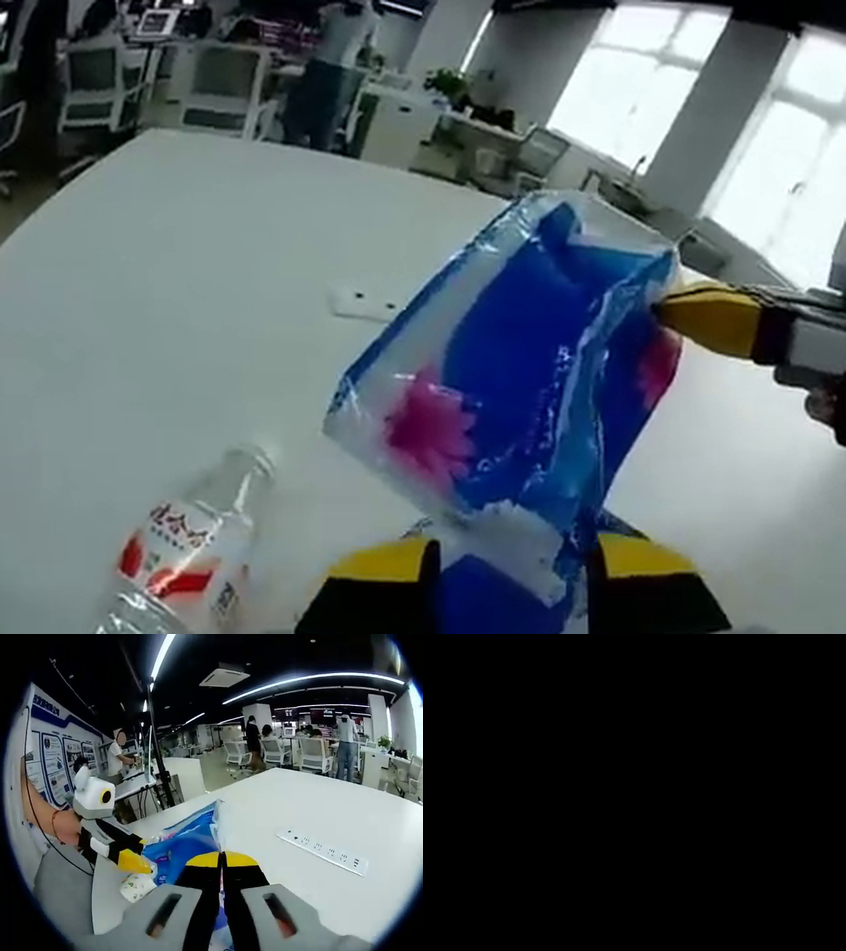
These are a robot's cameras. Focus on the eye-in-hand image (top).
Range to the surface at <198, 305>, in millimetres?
The distance between the lens and the surface at <198, 305> is 349 millimetres.
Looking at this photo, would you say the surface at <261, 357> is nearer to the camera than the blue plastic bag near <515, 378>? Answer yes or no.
no
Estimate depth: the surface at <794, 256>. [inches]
In camera coordinates, the surface at <794, 256> has a depth of 66.9 inches.
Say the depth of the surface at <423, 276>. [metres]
The surface at <423, 276> is at a depth of 0.521 metres.
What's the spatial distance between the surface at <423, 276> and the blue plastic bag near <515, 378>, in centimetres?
A string stretched from the surface at <423, 276> to the blue plastic bag near <515, 378> would measure 38.4 centimetres.
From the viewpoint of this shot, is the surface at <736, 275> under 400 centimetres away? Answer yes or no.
yes
